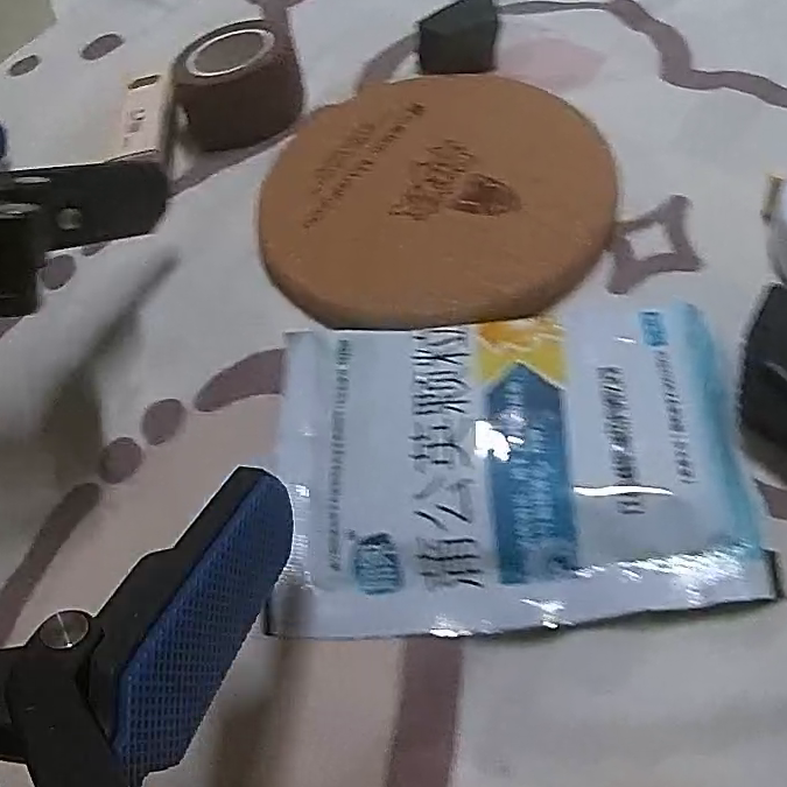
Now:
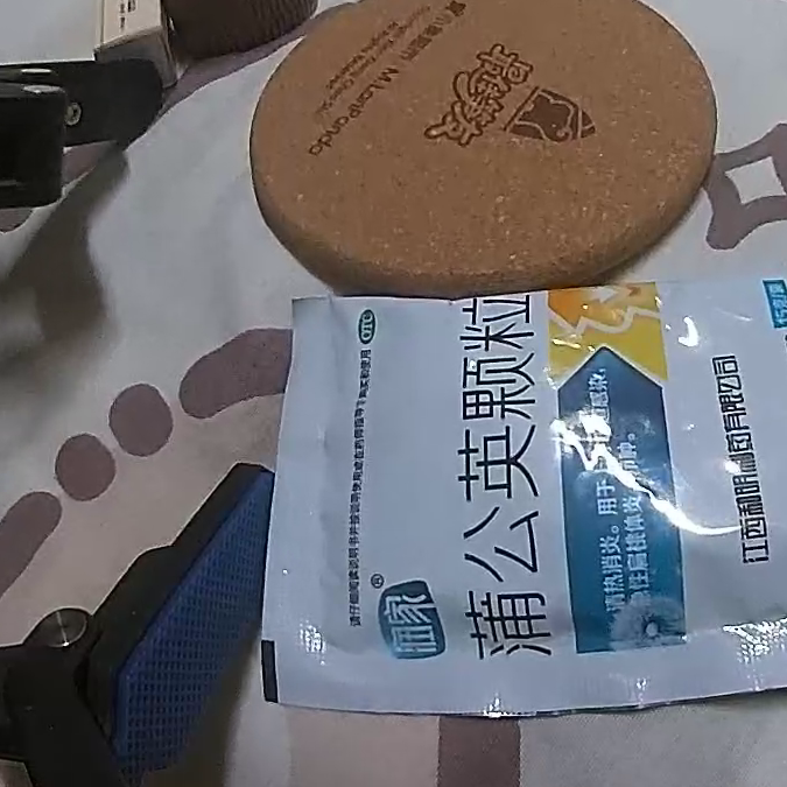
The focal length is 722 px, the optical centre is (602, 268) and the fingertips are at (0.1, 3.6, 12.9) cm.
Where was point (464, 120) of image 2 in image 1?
[420, 201]
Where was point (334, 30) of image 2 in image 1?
[319, 129]
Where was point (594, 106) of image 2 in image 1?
[521, 187]
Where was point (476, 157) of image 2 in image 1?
[429, 229]
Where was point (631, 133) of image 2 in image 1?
[550, 207]
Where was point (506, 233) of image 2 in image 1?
[450, 284]
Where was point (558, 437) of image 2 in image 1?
[485, 426]
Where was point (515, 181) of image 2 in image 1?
[459, 245]
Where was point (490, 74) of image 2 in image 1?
[441, 164]
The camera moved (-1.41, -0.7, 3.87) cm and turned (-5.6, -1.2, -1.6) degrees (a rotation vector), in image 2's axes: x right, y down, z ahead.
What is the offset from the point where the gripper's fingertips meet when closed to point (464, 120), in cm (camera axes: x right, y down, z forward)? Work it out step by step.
In image 1: (420, 201)
Lens distortion: small
Without the rotation = (420, 201) rotated by (5.6, 1.2, 1.6) degrees = (436, 125)
Shift in x = 436 − 464 = -28 px
Pixels from centre = 436 − 602 = -166 px
Depth = (focal length × move right − pixels from centre × move ahead) ÷ shift = (722 × (-1.41) − (-166) × 3.87) ÷ (-28) = (-1018.02 − (-642.42)) ÷ (-28) = -375.6 ÷ (-28) = 13.4 cm
Right of the camera = (x − centre x) × depth ÷ focal length = (464 − 602) × 13.4 ÷ 722 = -2.6 cm
Down from the camera = (y − centre y) × depth ÷ focal length = (120 − 268) × 13.4 ÷ 722 = -2.7 cm
From the fingertips = (right, down, depth) − fingertips = (-2.6, -2.7, 13.4) − (0.1, 3.6, 12.9) = (-2.7, -6.3, 0.5) cm
Between the fingers? no
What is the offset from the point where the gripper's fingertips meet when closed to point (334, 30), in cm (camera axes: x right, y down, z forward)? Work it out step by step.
In image 1: (319, 129)
Lens distortion: too large to triangulate
Depth ≈ 15.3 cm
Right of the camera ≈ -6.2 cm
Down from the camera ≈ -5.5 cm
From the fingertips = (right, down, depth) − fingertips = (-6.2, -5.5, 15.3) − (0.1, 3.6, 12.9) = (-6.3, -9.1, 2.4) cm
Between the fingers? no
